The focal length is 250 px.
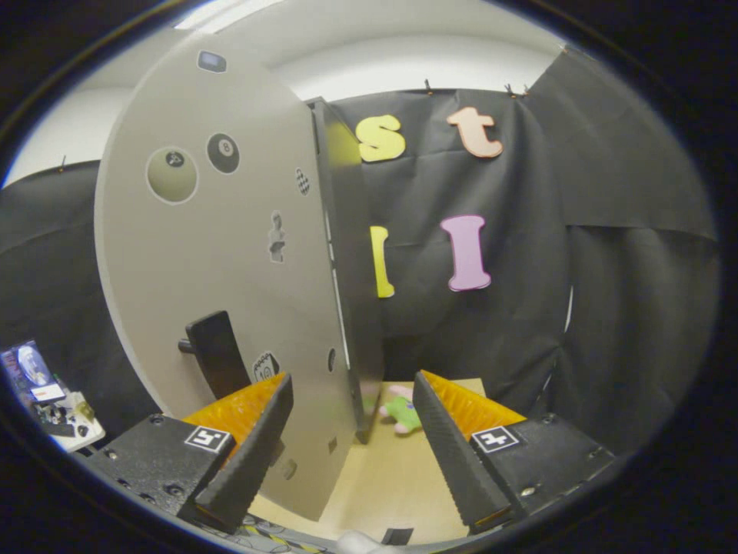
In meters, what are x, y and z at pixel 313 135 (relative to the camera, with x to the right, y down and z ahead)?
(-0.095, -0.296, 0.369)

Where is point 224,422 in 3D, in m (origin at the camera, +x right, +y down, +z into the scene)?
(-0.062, 0.074, 0.076)

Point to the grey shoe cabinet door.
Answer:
(221,254)

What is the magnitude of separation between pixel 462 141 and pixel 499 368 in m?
1.10

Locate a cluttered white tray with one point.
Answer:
[71,427]

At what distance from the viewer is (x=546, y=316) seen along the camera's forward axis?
0.82m

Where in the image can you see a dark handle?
(217, 352)

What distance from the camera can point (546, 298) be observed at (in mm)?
808

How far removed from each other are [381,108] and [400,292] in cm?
93.0

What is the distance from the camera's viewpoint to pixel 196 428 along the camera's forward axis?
5.9 cm

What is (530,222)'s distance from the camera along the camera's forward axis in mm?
783

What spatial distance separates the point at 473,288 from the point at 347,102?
43.55 inches

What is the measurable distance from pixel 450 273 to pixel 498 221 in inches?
11.68

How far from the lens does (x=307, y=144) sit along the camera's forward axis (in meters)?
0.35

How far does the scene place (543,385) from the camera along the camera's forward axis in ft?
2.81

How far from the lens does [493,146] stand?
75.9 cm

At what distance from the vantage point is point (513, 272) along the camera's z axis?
2.744 feet
